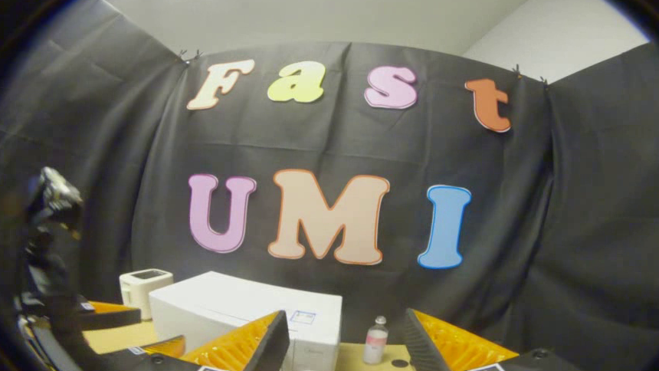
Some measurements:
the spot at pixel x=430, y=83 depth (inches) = 31.4
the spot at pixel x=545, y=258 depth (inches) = 21.7
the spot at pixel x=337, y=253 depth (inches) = 28.2
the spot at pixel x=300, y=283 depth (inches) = 28.0
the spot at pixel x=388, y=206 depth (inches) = 28.8
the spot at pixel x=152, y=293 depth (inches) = 15.4
